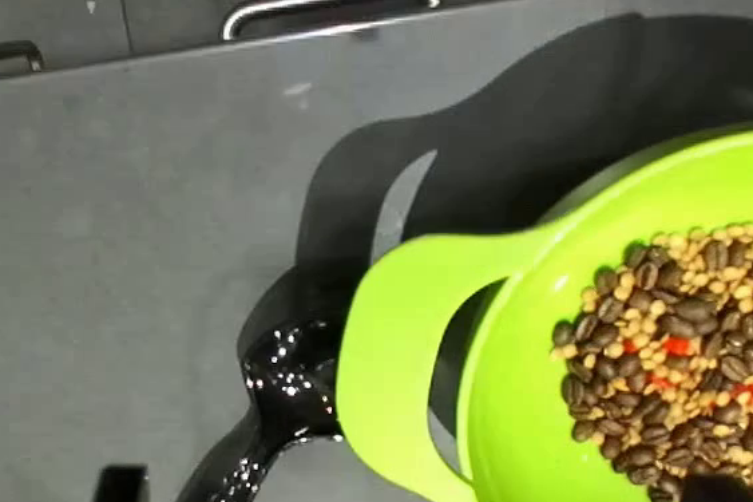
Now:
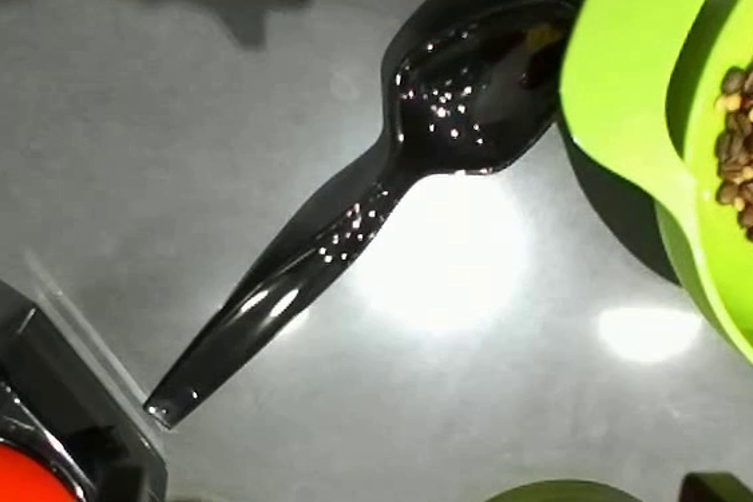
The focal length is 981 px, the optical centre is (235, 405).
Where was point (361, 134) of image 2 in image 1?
[232, 408]
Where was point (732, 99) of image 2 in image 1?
[566, 349]
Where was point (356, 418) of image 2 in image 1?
out of view
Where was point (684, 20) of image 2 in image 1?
[425, 361]
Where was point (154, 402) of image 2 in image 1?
out of view
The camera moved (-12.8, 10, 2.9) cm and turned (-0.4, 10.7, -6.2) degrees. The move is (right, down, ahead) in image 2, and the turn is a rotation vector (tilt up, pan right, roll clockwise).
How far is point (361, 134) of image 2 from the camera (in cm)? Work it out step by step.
Match in image 1: (232, 408)
Lens distortion: small
Corrected for the turn = (232, 408) rotated by (0.4, -10.7, 6.2) degrees = (47, 391)
Disparity in x = 47 − 361 = -314 px
Pixels from centre = 47 − 235 = -188 px
Depth = (focal length × move right − pixels from centre × move ahead) ÷ disparity = (981 × (-12.8) − (-188) × 2.9) ÷ (-314) = (-12556.8 − (-545.2)) ÷ (-314) = -12011.6 ÷ (-314) = 38.3 cm
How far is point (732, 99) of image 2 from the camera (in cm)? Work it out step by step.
Match in image 1: (566, 349)
Lens distortion: small
Corrected for the turn = (566, 349) rotated by (0.4, -10.7, 6.2) degrees = (377, 370)
Disparity in x = 377 − 732 = -355 px
Pixels from centre = 377 − 235 = 142 px
Depth = (focal length × move right − pixels from centre × move ahead) ÷ disparity = (981 × (-12.8) − 142 × 2.9) ÷ (-355) = (-12556.8 − 411.8) ÷ (-355) = -12968.6 ÷ (-355) = 36.5 cm
